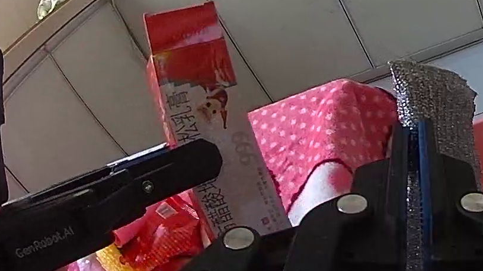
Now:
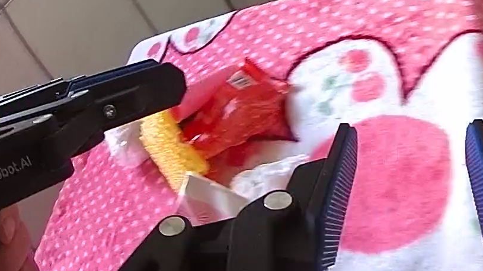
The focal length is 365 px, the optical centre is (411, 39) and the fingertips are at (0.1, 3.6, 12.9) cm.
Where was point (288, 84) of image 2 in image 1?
[201, 212]
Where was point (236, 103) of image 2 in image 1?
[162, 229]
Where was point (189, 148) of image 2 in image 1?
[128, 267]
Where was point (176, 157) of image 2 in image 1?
out of view
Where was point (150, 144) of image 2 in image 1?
[103, 263]
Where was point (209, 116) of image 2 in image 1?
[144, 240]
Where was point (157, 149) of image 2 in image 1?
[108, 267]
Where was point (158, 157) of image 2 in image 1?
out of view
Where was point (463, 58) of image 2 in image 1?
[318, 188]
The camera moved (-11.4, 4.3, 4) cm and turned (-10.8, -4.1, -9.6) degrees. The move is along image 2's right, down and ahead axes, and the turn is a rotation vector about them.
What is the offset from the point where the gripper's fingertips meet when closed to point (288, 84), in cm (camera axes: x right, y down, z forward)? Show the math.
In image 1: (201, 212)
Lens distortion: too large to triangulate
Depth by eye: about 31.7 cm
Right of the camera: about -11.2 cm
Down from the camera: about 4.1 cm
From the fingertips = (right, down, depth) - fingertips = (-11.2, 4.1, 31.7) - (0.1, 3.6, 12.9) = (-11.3, 0.5, 18.8) cm
Between the fingers? no
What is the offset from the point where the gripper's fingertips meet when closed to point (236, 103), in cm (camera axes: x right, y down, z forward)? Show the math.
In image 1: (162, 229)
Lens distortion: too large to triangulate
Depth by eye: about 27.8 cm
Right of the camera: about -14.7 cm
Down from the camera: about 5.3 cm
From the fingertips = (right, down, depth) - fingertips = (-14.7, 5.3, 27.8) - (0.1, 3.6, 12.9) = (-14.8, 1.7, 14.9) cm
Between the fingers? no
